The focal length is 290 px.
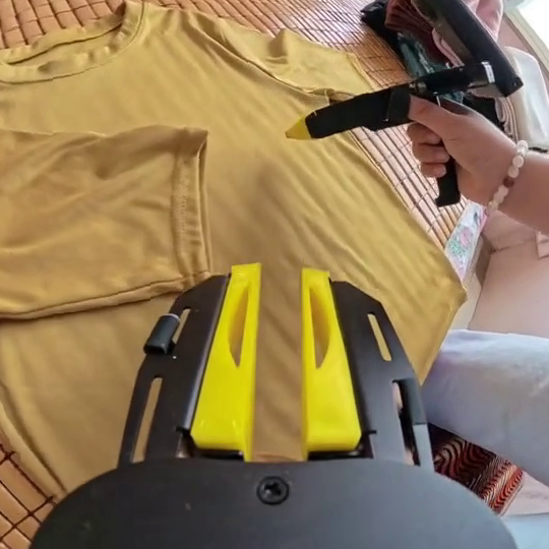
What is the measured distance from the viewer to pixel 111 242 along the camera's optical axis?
0.212m

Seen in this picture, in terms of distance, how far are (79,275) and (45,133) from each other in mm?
145

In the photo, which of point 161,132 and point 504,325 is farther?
point 504,325

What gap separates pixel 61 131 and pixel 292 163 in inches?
9.88

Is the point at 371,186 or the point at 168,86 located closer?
the point at 168,86

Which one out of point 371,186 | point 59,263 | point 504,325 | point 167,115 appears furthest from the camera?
point 504,325

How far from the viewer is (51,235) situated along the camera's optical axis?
190mm

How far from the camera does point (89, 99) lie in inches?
8.90

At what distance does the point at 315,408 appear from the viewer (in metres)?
0.068

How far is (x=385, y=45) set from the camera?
60.9 centimetres

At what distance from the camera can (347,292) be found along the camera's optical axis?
4.14 inches

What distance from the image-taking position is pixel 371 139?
0.414 metres

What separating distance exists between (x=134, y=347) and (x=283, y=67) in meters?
0.419

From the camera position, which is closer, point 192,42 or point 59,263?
point 59,263

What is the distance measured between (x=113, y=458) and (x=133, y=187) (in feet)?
0.725

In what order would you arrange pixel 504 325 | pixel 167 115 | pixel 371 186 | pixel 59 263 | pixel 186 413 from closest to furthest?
pixel 186 413
pixel 59 263
pixel 167 115
pixel 371 186
pixel 504 325

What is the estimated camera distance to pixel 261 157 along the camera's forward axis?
0.992ft

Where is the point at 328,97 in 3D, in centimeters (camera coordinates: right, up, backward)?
(8.3, 27.7, -39.2)

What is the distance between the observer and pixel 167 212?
9.43 inches

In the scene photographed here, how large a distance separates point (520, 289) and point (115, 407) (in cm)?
208.2

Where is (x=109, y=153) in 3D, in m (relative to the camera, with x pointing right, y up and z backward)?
(-0.153, 0.110, -0.224)

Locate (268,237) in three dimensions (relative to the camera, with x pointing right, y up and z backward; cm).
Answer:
(-0.6, 3.7, -28.2)

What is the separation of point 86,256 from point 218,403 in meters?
0.193
